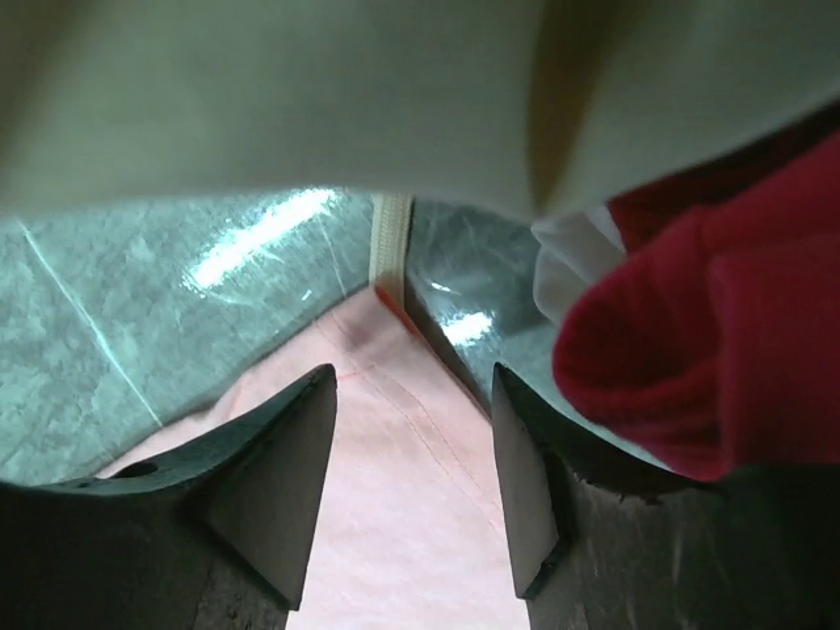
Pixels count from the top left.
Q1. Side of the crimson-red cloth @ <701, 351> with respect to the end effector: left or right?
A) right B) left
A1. A

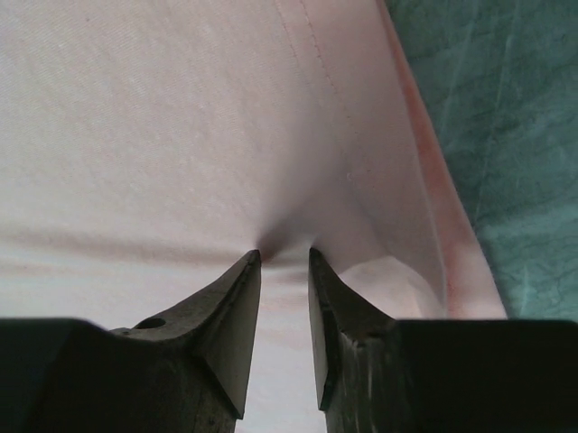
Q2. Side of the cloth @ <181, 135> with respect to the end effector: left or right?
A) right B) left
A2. B

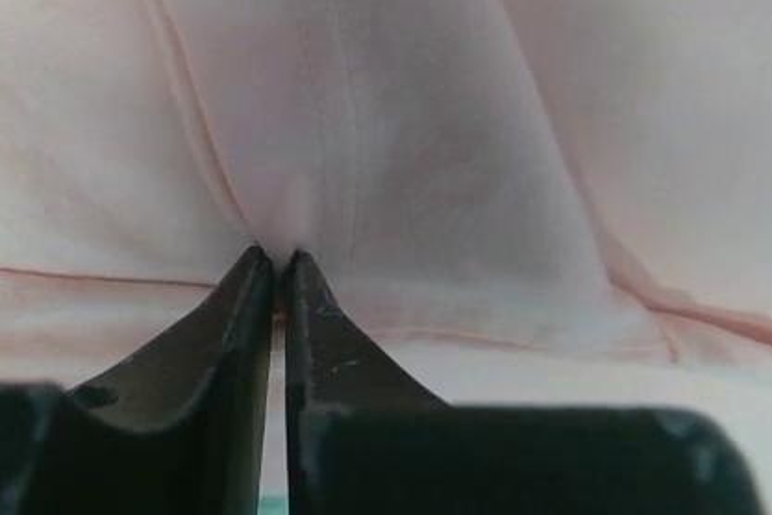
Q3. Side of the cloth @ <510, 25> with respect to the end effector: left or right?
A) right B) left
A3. A

